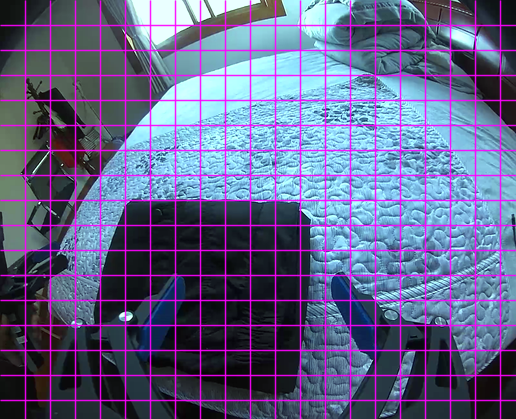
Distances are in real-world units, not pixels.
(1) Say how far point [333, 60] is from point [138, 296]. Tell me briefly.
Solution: roughly 117.4 centimeters
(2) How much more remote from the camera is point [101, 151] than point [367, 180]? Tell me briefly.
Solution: Estimated 143.8 centimeters.
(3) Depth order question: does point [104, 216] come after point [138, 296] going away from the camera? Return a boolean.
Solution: True
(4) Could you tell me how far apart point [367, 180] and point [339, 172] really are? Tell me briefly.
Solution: Roughly 4.9 centimeters in a straight line.
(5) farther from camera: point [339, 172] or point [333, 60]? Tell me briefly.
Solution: point [333, 60]
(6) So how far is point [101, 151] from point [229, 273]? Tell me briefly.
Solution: Somewhere around 254.6 centimeters.
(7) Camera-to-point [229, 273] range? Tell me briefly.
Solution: 16.9 centimeters.
